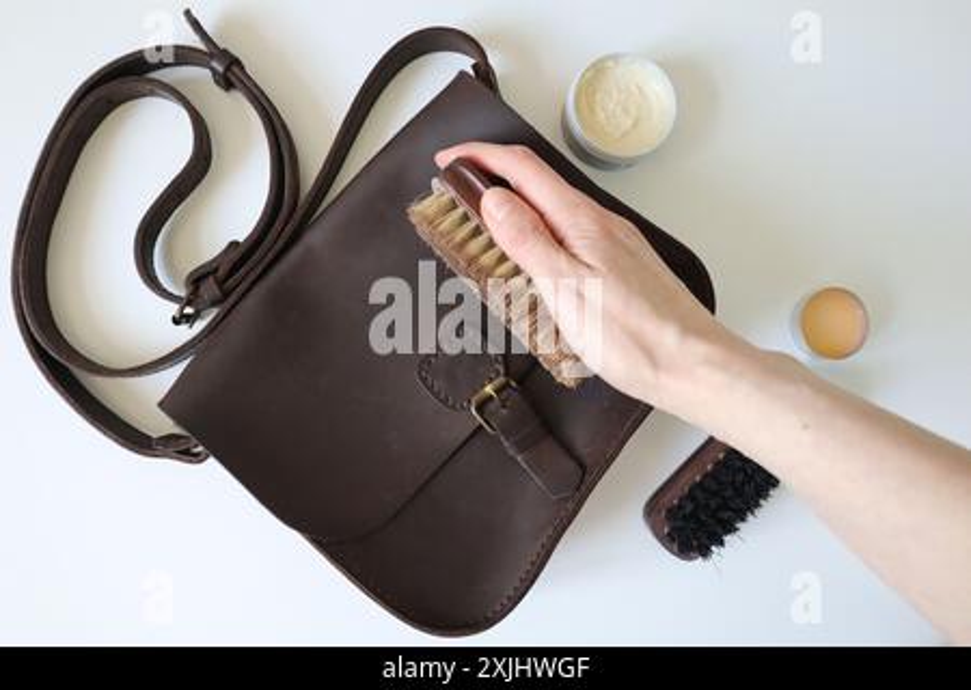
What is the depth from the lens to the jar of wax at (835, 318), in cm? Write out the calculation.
Edge pixels: (793, 323), (869, 323)
Physical size parallel to the image plane ≈ 6.1 cm
Size in the image = 869 - 793 = 76 px
Focal length ≈ 750 px
Depth = focal length * physical size / size in the image = 750 * 6.1 / 76 = 60.2 cm
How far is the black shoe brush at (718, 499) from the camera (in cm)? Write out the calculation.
Edge pixels: (748, 457), (661, 546)
Physical size parallel to the image plane ≈ 9.7 cm
Size in the image = sqrt((748 - 661)^2 + (546 - 457)^2) = 124 px
Depth = focal length * physical size / size in the image = 750 * 9.7 / 124 = 58.7 cm
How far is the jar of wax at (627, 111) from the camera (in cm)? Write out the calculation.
Edge pixels: (562, 111), (678, 111)
Physical size parallel to the image plane ≈ 9.1 cm
Size in the image = 678 - 562 = 116 px
Depth = focal length * physical size / size in the image = 750 * 9.1 / 116 = 58.8 cm
